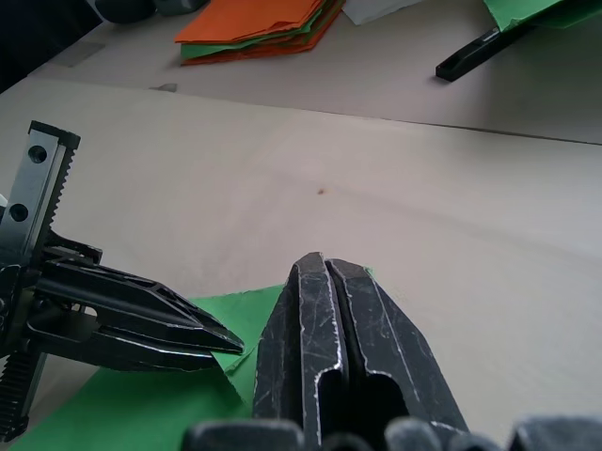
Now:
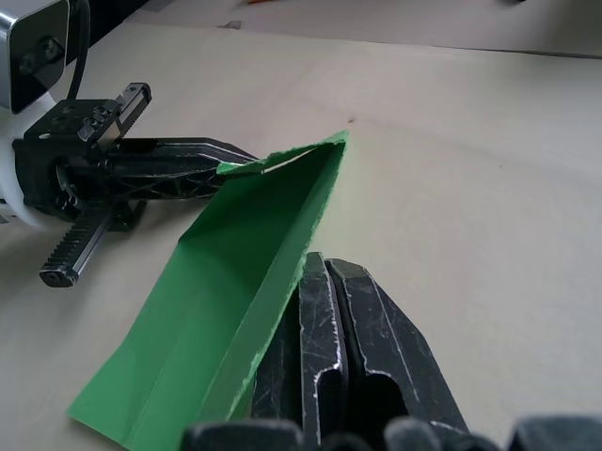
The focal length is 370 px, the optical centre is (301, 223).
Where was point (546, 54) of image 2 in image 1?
[484, 130]
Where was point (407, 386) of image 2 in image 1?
on the gripper
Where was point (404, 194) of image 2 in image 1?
[393, 266]
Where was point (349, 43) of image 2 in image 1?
[300, 112]
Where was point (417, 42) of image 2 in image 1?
[367, 114]
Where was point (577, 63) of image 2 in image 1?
[512, 140]
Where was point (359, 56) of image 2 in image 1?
[314, 126]
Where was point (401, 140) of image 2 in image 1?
[375, 211]
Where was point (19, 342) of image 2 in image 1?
out of view
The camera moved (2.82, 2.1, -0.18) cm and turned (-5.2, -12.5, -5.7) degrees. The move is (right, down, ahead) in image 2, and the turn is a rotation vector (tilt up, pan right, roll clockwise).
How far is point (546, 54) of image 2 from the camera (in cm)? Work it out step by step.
Same point in image 1: (484, 130)
Lens distortion: small
Without the rotation = (484, 130) rotated by (5.2, 12.5, 5.7) degrees = (619, 102)
Shift in x = 619 - 546 = 73 px
Pixels from centre = 619 - 301 = 318 px
Depth = (focal length * move right - pixels from centre * move ahead) / shift = (370 * 2.82 - 318 * (-0.18)) / 73 = (1043.4 - (-57.24)) / 73 = 1100.64 / 73 = 15.1 cm
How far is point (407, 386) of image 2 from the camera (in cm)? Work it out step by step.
Same point in image 1: it moves with the camera, so can't triangulate
Estimated depth ≈ 5.7 cm
